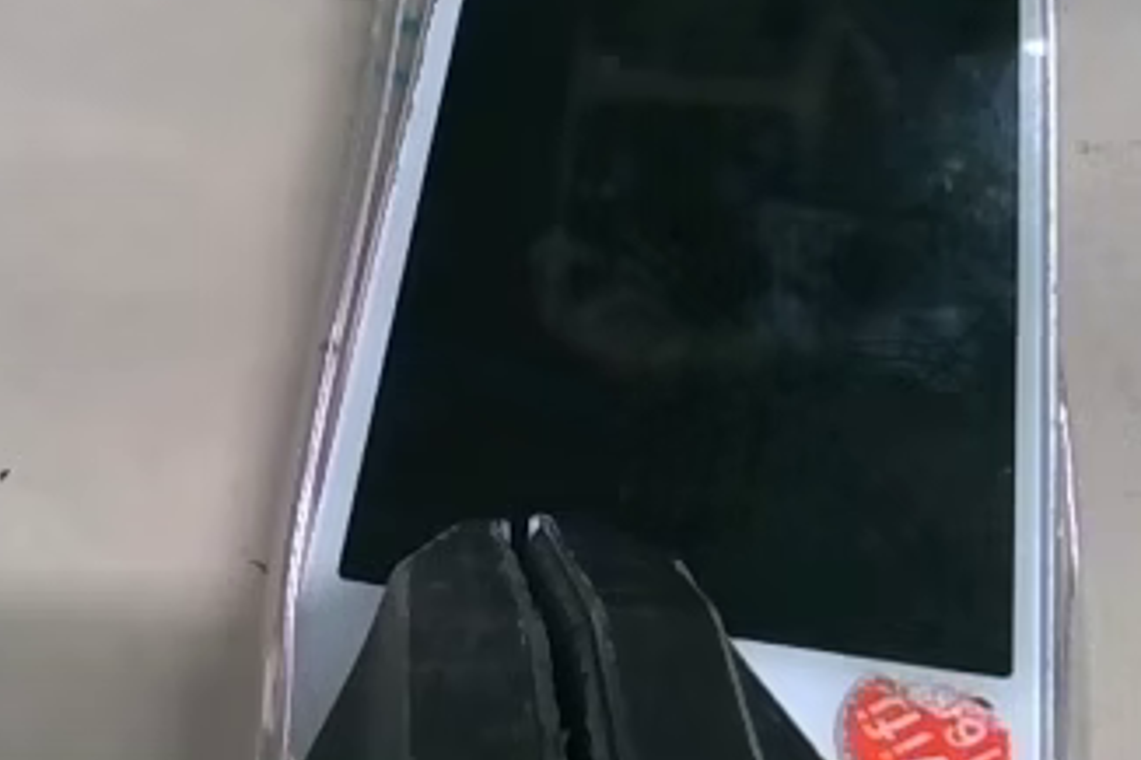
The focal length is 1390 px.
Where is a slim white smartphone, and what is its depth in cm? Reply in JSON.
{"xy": [712, 274], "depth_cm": 11.3}
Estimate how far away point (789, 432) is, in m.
0.105
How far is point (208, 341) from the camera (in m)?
0.122
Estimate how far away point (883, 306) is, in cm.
11.0
